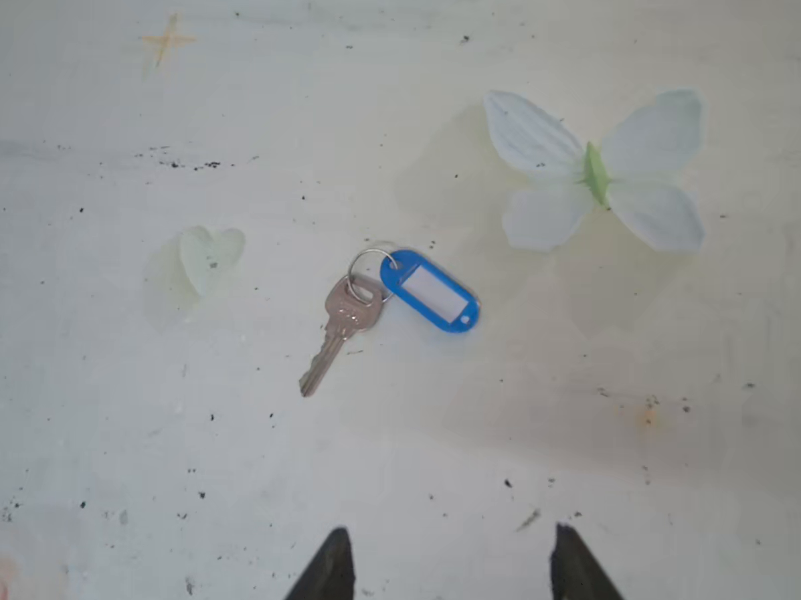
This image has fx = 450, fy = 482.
If the arm must stay on the far side of the small silvery key at (353, 303) from the yellow cross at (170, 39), which side of the small silvery key at (353, 303) should it be on, right or left? Answer: right
Of the two upright gridlines in a rule-of-thirds overlay, which one, right or left, is more distant from the yellow cross? Answer: right
To drag a selection box from the center of the yellow cross to the center of the blue tag at (416, 281) in top-origin pixel coordinates, would the y displacement be negative or positive? Answer: positive
